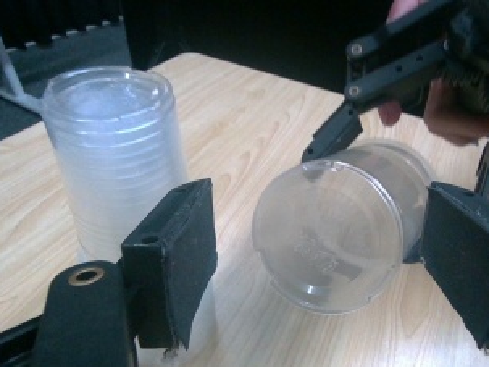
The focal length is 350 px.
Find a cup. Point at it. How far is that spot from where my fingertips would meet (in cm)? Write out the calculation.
Where the fingertips would meet: at (319, 214), depth ≈ 11.2 cm
Cup: at (341, 210), depth ≈ 11.0 cm
Ahead = object depth - fingertip depth = 11.0 - 11.2 = -0.2 cm
Right of the fingertips ≈ 0.7 cm
Down from the fingertips ≈ -0.1 cm
Straight-line distance = √(ahead² + right² + down²) = √((-0.2)² + 0.7² + (-0.1)²) = 0.7 cm
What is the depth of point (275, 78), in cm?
59.9
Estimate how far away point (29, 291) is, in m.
0.265
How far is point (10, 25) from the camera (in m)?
1.770
